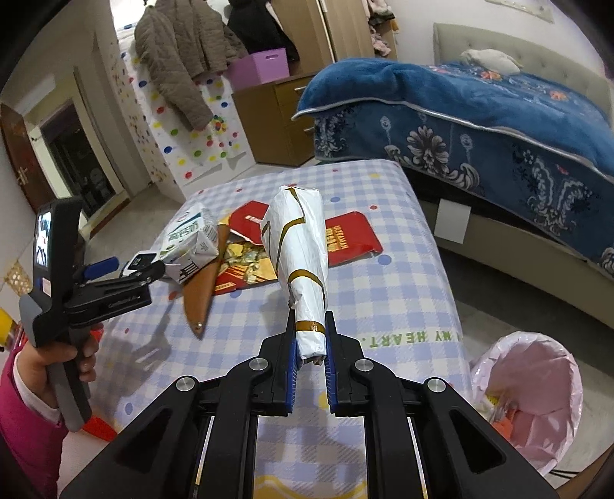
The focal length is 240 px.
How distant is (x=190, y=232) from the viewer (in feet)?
0.831

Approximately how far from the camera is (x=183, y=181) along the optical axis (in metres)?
1.320

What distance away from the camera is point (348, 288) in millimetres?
223

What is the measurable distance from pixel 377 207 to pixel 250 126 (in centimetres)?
149.7

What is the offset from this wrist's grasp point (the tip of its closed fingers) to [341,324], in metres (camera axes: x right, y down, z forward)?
(0.026, 0.018, 0.069)

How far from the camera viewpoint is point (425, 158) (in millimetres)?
431

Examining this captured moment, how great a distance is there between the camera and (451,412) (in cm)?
5.1

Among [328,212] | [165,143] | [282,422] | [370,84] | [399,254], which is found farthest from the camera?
[165,143]

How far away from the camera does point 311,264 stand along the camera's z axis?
0.388 feet

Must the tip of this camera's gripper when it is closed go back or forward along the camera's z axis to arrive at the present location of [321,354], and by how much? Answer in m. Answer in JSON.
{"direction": "back", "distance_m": 0.037}

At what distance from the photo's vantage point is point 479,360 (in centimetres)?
26.4

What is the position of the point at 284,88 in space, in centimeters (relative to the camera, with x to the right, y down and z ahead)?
(-14.8, -100.4, 110.3)

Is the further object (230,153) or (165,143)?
(230,153)

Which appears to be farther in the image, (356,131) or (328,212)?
(356,131)

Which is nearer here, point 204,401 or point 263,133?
point 204,401

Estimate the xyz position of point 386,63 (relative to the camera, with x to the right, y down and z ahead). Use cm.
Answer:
(16.1, -41.6, 35.1)

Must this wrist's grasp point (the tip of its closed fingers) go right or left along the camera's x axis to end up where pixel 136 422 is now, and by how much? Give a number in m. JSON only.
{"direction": "left", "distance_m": 0.051}

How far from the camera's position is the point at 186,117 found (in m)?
1.122

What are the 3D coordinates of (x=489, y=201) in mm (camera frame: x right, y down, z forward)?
(390, -129, 395)

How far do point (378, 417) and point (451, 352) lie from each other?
155 mm

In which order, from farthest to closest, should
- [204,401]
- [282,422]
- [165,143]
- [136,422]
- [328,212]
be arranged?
[165,143] → [328,212] → [282,422] → [204,401] → [136,422]

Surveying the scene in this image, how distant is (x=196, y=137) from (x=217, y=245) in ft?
4.556

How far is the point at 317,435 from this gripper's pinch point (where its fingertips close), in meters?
0.089

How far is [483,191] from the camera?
383 mm

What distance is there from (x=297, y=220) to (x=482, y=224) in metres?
0.526

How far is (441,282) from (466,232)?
0.386m

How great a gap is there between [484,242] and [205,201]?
0.653 metres
